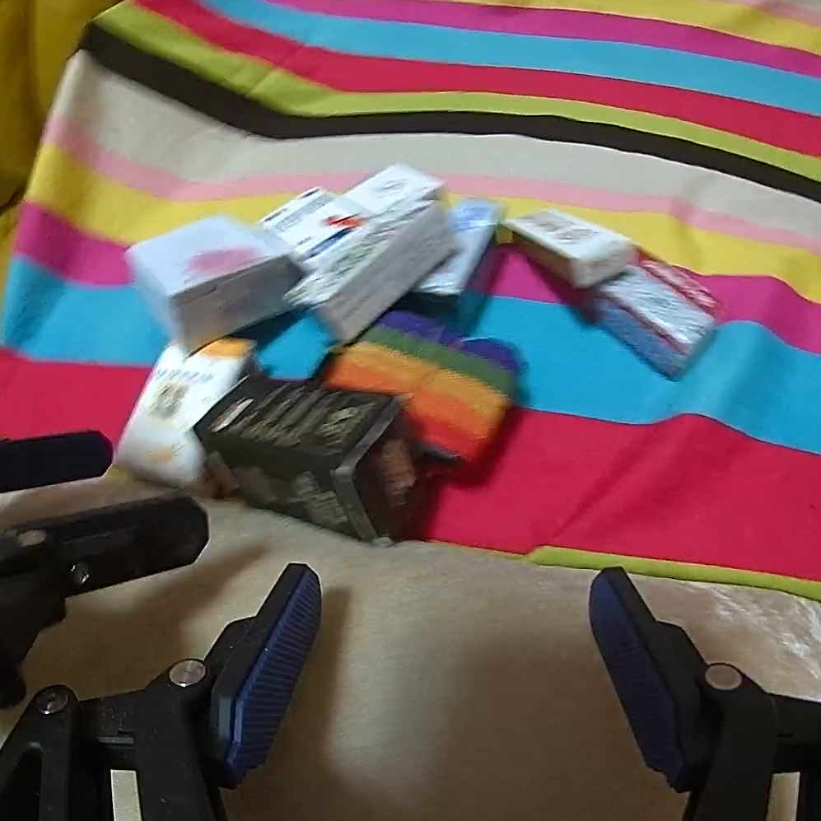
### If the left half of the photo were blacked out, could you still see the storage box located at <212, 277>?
No.

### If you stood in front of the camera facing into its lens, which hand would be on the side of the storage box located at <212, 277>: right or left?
Right.

